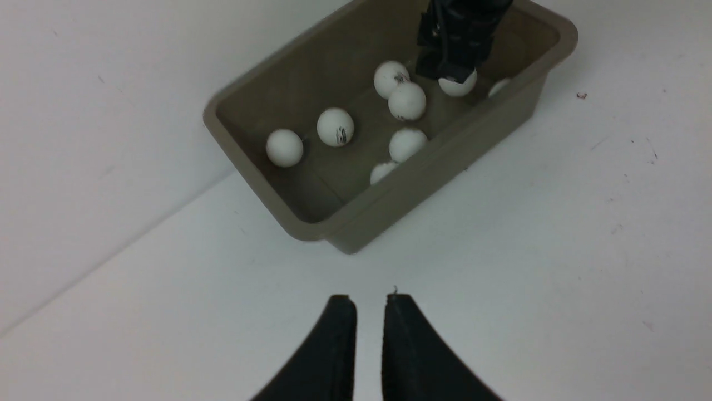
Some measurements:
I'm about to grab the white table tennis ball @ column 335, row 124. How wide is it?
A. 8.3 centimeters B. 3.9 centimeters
B
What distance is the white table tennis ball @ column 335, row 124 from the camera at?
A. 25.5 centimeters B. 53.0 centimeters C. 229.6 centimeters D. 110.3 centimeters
B
